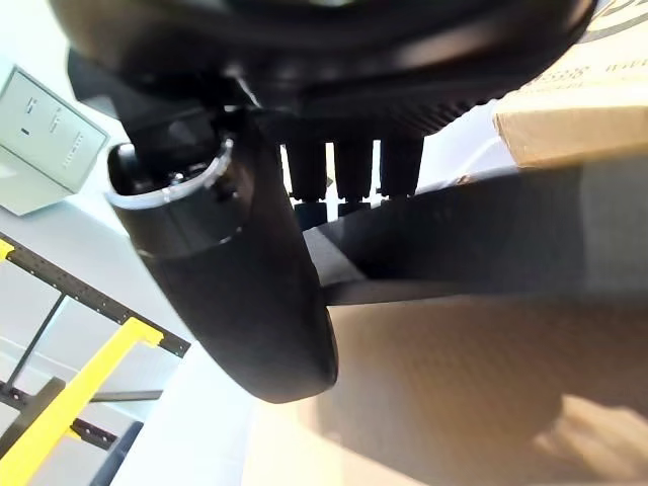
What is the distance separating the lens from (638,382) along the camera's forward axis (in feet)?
0.283

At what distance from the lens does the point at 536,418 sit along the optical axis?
11.0 cm

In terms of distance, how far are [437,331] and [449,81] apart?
11.5cm

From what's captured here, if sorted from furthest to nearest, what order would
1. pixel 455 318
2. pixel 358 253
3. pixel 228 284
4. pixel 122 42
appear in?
pixel 455 318 → pixel 358 253 → pixel 228 284 → pixel 122 42

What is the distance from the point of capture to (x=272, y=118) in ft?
0.231

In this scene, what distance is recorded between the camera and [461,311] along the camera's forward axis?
13.5cm

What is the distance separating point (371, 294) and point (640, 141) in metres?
0.159

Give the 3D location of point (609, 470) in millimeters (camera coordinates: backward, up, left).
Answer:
(-92, -67, -88)

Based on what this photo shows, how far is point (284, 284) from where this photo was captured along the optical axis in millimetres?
71

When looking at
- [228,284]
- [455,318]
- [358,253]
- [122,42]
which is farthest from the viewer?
[455,318]

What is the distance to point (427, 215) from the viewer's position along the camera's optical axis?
0.080m

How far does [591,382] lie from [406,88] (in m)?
0.112

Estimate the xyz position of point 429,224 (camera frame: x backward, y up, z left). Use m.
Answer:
(-0.078, 0.007, -0.027)

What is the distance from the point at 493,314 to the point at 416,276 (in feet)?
0.264

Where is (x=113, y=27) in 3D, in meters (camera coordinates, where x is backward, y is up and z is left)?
(-0.042, 0.031, 0.029)

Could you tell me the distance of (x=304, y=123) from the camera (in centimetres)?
7.4

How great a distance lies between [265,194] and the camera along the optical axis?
0.063 meters

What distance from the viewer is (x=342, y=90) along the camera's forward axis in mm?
55

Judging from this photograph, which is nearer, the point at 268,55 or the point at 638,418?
the point at 268,55

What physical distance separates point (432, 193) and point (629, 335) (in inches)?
3.09

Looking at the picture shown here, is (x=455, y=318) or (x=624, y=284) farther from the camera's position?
(x=455, y=318)

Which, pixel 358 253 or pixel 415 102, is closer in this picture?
pixel 415 102

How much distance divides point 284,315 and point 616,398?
108 millimetres
